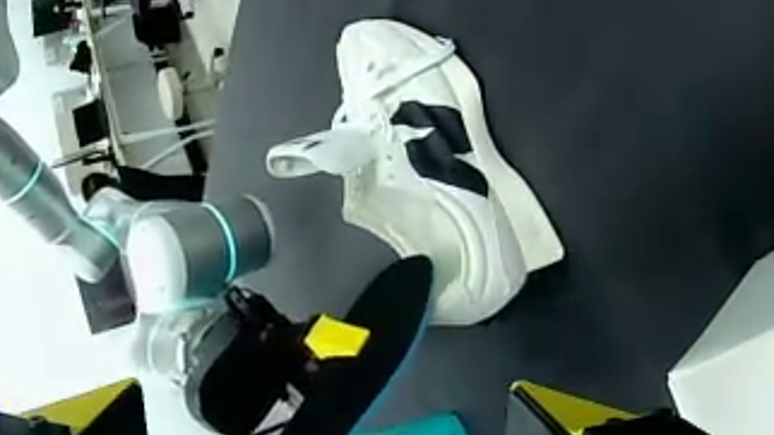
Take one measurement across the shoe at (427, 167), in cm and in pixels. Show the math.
Actual size ≈ 21.6 cm
Edge pixels: (343, 91), (537, 268)
Size in the image = √((537 − 343)² + (268 − 91)²) = 263 px
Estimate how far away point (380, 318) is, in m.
0.34
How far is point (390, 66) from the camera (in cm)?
40.5
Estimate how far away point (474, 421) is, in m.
0.51
